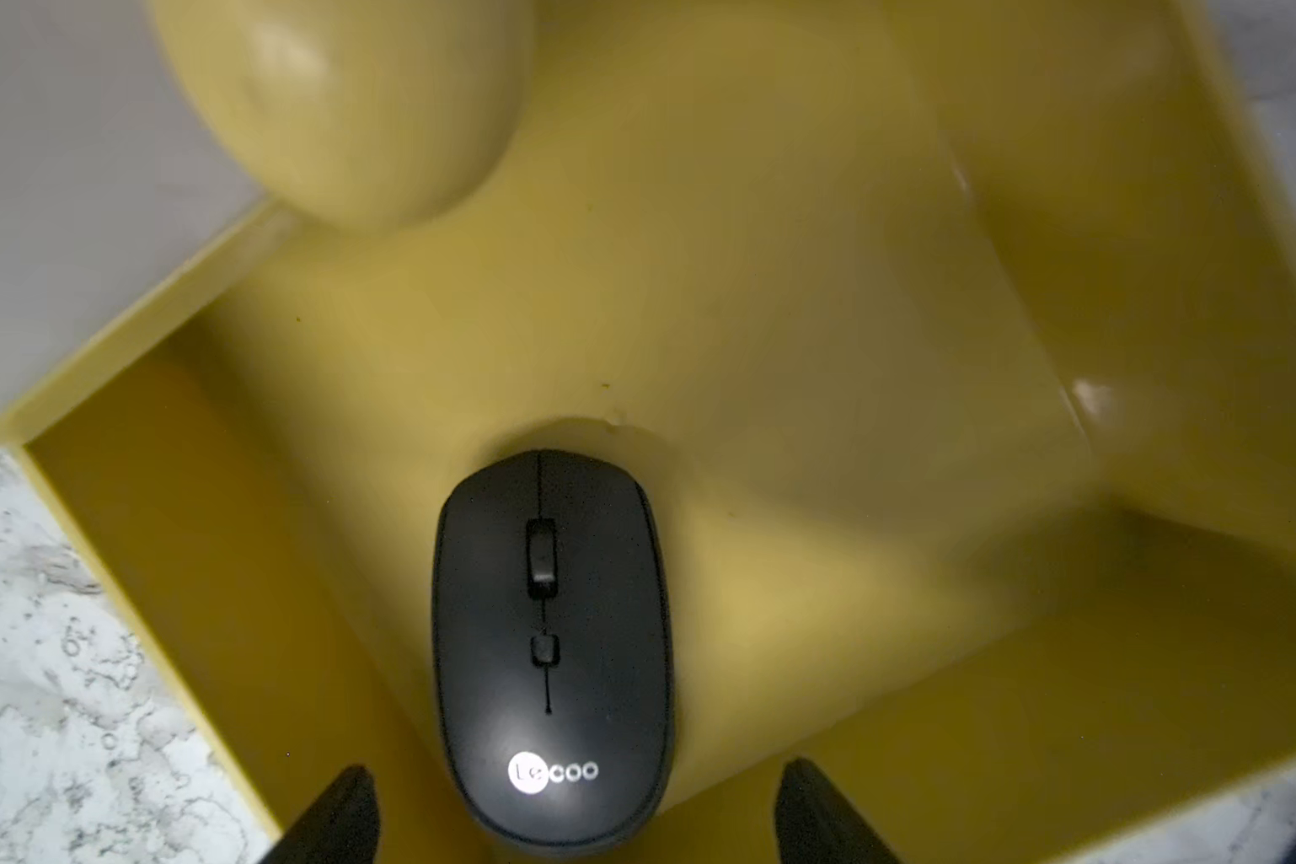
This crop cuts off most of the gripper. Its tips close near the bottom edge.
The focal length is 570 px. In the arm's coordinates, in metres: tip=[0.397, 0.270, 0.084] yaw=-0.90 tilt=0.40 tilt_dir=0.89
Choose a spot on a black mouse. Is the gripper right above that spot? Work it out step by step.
Black mouse: at (549, 614)
Going straight down, the gripper lands at: (584, 711)
Gap right in the image ≈ -0.009 m
Gap up in the image ≈ 0.020 m
Image right, in the arm's axes = (cos(yaw), sin(yaw)) = (cos(-0.90), sin(-0.90)) = (0.622, -0.783)
Image up, in the arm's axes = (-sin(yaw), cos(yaw)) = (0.783, 0.622)
Move = gap right × image right + gap up × image up = -0.009 × (0.622, -0.783) + 0.020 × (0.783, 0.622) = (0.010, 0.019) m
Target = tip + move = (0.397, 0.270) + (0.010, 0.019) = (0.407, 0.289) m
Distance to move = √(0.010² + 0.019²) = 0.021 m
Lined up (within 0.02 m)? 0.021 ≥ 0.02, so no
